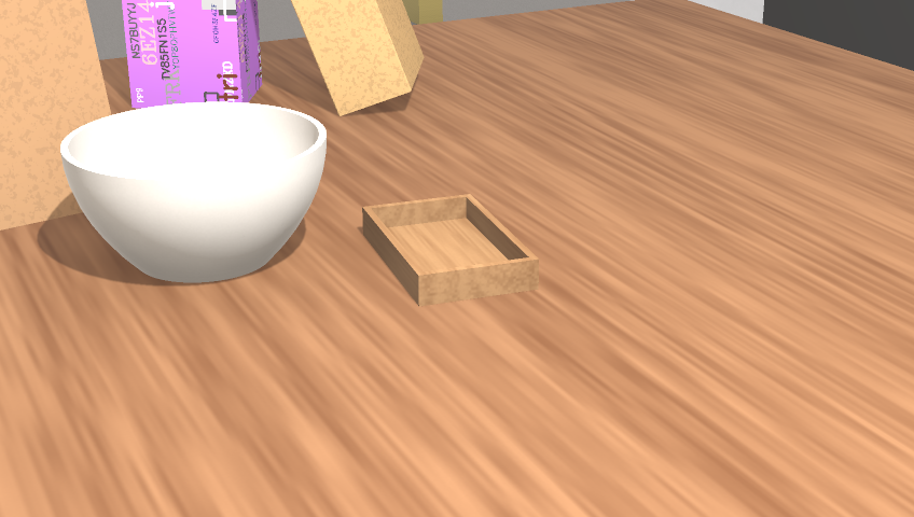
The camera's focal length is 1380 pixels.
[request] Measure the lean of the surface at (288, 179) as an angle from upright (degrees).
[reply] ~6 deg.
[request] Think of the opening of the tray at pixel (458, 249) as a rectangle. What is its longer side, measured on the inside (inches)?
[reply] ~2.4 inches.
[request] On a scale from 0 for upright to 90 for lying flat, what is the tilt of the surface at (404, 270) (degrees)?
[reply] ~0 deg.
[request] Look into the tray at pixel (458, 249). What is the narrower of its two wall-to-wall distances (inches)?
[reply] ~1.4 inches.
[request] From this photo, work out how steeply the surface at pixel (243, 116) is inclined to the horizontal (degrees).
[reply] ~85 deg.
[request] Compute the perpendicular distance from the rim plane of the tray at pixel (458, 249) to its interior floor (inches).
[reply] ~0.3 inches.
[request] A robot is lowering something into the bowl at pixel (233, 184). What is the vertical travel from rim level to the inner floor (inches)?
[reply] ~1.5 inches.
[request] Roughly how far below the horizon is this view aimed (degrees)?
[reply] ~22 deg.
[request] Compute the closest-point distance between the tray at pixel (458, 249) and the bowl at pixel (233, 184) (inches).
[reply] ~0.8 inches.
